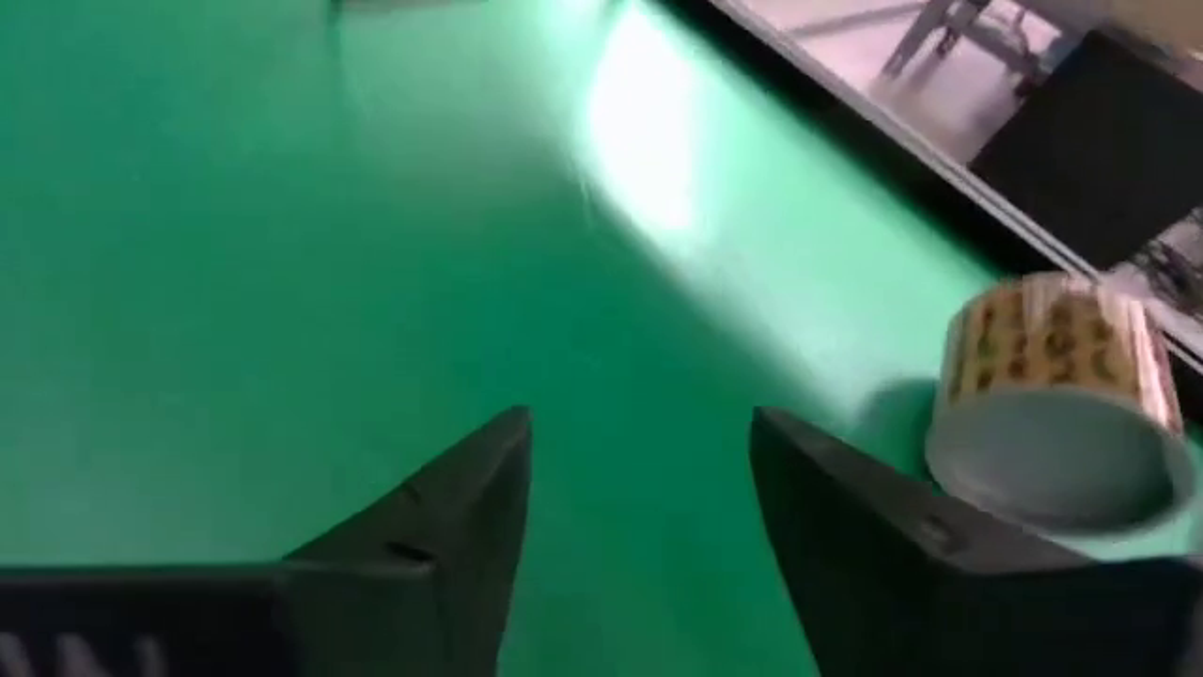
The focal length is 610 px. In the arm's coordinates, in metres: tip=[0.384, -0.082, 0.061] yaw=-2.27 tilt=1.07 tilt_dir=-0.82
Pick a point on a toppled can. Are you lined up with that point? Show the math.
Toppled can: pixel (1053, 407)
Where the gripper would land, going straight down: (577, 570)
Gap right in the image ≈ 0.137 m
Gap up in the image ≈ 0.044 m
Image right, in the arm's axes = (cos(yaw), sin(yaw)) = (cos(-2.27), sin(-2.27)) = (-0.644, -0.765)
Image up, in the arm's axes = (-sin(yaw), cos(yaw)) = (0.765, -0.644)
Move = gap right × image right + gap up × image up = 0.137 × (-0.644, -0.765) + 0.044 × (0.765, -0.644) = (-0.055, -0.133) m
New position = tip + move = (0.384, -0.082) + (-0.055, -0.133) = (0.329, -0.215) m
Distance to move = √((-0.055)² + (-0.133)²) = 0.144 m
Lined up (within 0.02 m)? 0.144 ≥ 0.02, so no
